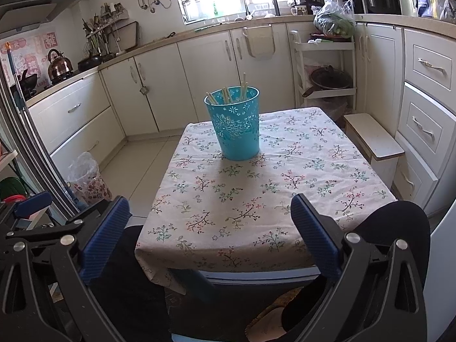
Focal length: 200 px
1. If the low white stool near <372, 139> is to end up where the teal perforated cup near <235, 123> is now, must it go right or left in the camera view?
Left.
2. If things can only be pushed leftward in the camera's view, which of the low white stool near <372, 139> or the teal perforated cup near <235, 123> should be pushed to widen the gap between them?
The teal perforated cup.
